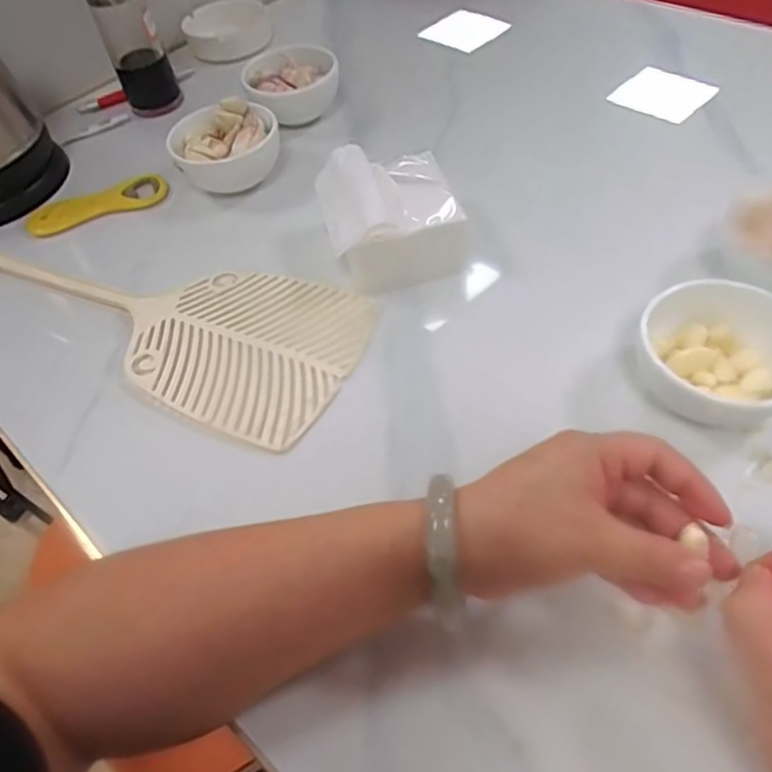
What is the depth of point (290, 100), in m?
0.61
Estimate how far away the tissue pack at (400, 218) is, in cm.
47.2
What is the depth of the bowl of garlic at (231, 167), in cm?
56.7
